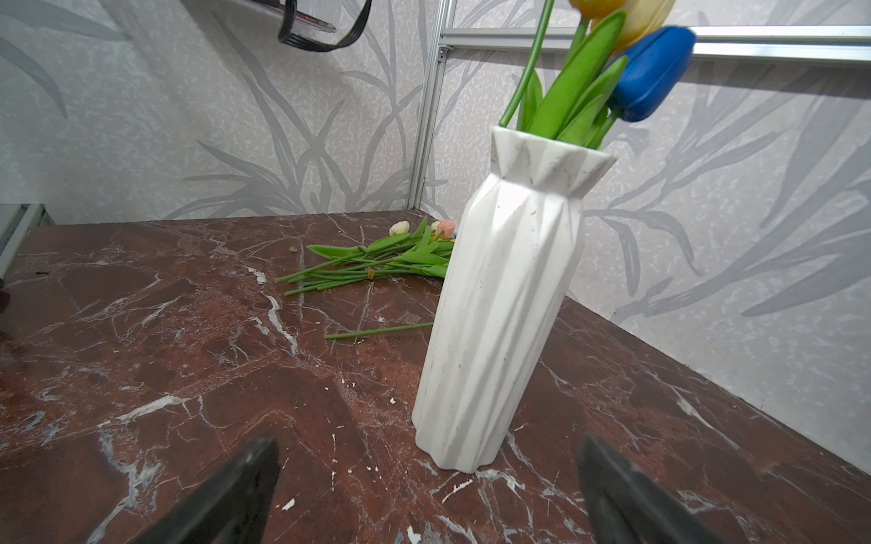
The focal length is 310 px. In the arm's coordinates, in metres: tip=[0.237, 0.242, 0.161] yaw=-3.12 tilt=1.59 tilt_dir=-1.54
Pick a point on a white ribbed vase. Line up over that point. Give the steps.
White ribbed vase: at (508, 302)
Where the gripper would land: below the picture
Error right in the picture ≈ 0.052 m
Error up in the picture ≈ 0.095 m
Picture right, in the arm's axes = (cos(yaw), sin(yaw)) = (cos(-3.12), sin(-3.12)) = (-1.000, -0.022)
Picture up, in the arm's axes = (-sin(yaw), cos(yaw)) = (0.022, -1.000)
Move = error right * picture right + error up * picture up = 0.052 * (-1.000, -0.022) + 0.095 * (0.022, -1.000) = (-0.050, -0.096) m
Target = tip + move = (0.237, 0.242) + (-0.050, -0.096) = (0.187, 0.146) m
Distance to move = sqrt((-0.050)^2 + (-0.096)^2) = 0.108 m
Lined up already (within 0.02 m)? 0.108 >= 0.02, so no
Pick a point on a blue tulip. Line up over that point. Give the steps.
Blue tulip: at (655, 70)
Where the gripper would land: below the picture
Error right in the picture ≈ 0.095 m
Error up in the picture ≈ 0.116 m
Picture right, in the arm's axes = (cos(yaw), sin(yaw)) = (cos(-3.12), sin(-3.12)) = (-1.000, -0.022)
Picture up, in the arm's axes = (-sin(yaw), cos(yaw)) = (0.022, -1.000)
Move = error right * picture right + error up * picture up = 0.095 * (-1.000, -0.022) + 0.116 * (0.022, -1.000) = (-0.092, -0.118) m
Target = tip + move = (0.237, 0.242) + (-0.092, -0.118) = (0.145, 0.124) m
Distance to move = sqrt((-0.092)^2 + (-0.118)^2) = 0.150 m
Lined up already (within 0.02 m)? 0.150 >= 0.02, so no
